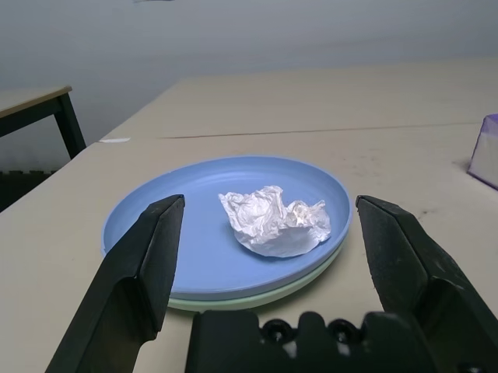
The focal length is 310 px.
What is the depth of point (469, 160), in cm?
35.2
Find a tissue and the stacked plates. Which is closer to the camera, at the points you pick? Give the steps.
Tissue: pixel (273, 221), depth ≈ 20.1 cm
Stacked plates: pixel (204, 260), depth ≈ 22.7 cm
Comparison: 20.1 < 22.7
Closer: tissue
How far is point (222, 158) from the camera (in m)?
0.34
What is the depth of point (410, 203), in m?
0.29
